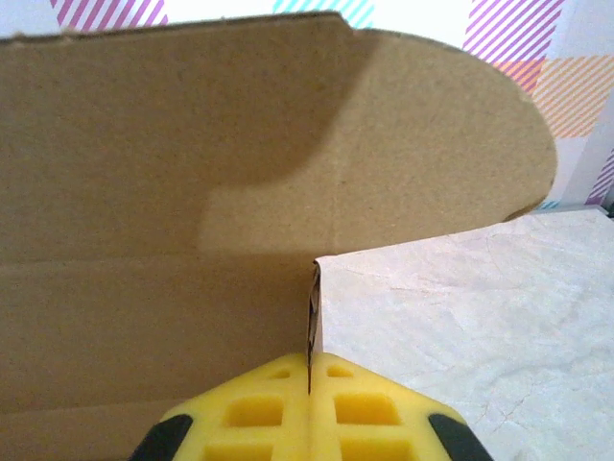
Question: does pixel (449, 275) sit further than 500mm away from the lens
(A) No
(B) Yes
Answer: A

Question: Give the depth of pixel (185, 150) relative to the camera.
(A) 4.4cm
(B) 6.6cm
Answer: B

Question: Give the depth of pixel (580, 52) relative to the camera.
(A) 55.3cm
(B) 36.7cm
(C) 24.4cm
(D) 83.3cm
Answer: B

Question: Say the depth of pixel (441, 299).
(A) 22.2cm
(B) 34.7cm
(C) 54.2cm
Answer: B

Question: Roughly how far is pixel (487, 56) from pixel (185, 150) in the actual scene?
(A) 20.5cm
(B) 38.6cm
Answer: B

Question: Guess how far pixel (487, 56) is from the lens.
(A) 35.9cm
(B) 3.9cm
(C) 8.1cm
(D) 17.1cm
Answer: A

